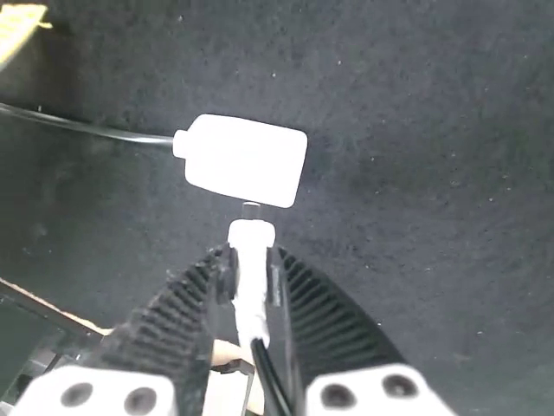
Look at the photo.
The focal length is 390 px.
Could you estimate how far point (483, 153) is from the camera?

0.167 meters.

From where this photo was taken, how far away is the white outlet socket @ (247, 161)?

That's 0.157 meters.

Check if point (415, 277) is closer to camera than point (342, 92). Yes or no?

no

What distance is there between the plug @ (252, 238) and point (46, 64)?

0.117 meters or so.

